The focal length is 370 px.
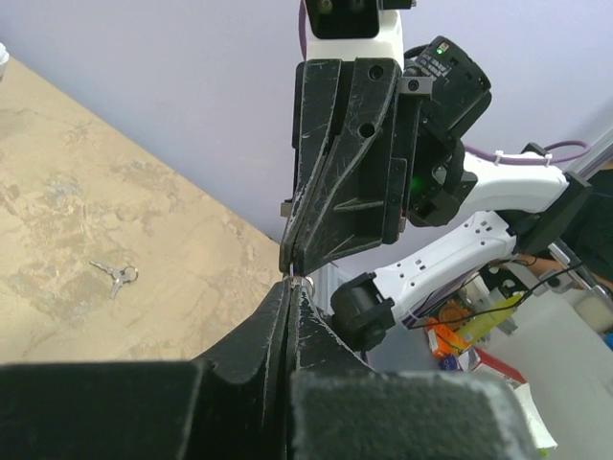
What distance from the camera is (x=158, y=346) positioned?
1.351 ft

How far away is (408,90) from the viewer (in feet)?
0.674

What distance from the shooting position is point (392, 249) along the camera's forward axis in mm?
825

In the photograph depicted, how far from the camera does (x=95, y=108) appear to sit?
70.3cm

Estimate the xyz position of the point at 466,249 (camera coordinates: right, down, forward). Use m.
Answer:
(0.208, 0.022, 0.502)

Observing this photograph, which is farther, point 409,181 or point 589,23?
point 589,23

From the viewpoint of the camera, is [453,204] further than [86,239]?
No

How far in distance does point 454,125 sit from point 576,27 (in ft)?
1.659

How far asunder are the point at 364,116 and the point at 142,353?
0.345 metres

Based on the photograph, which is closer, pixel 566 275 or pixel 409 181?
pixel 409 181

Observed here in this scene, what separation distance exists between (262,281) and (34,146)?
0.381m

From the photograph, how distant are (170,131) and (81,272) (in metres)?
0.389

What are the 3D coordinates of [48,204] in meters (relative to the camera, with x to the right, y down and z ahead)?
(-0.322, -0.035, 0.450)

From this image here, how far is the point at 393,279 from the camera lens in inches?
20.23

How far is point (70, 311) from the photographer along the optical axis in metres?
0.373

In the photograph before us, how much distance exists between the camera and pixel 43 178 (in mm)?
473

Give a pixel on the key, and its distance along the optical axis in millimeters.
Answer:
(298, 281), 153 millimeters

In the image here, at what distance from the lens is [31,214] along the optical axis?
1.388 feet
